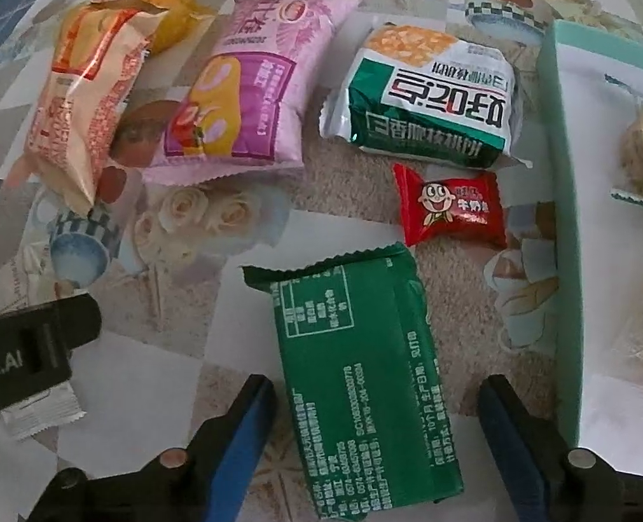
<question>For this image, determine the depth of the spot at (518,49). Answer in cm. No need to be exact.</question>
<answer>Roughly 16cm.</answer>
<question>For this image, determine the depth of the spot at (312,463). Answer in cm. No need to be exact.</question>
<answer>Roughly 9cm.</answer>
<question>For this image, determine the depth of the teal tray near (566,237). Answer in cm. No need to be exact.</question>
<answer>Roughly 11cm.</answer>
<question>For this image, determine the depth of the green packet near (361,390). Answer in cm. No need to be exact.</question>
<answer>Roughly 9cm.</answer>
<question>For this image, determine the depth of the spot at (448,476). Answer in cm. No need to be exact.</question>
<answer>Roughly 8cm.</answer>
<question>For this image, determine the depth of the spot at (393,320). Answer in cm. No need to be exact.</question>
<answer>Roughly 10cm.</answer>
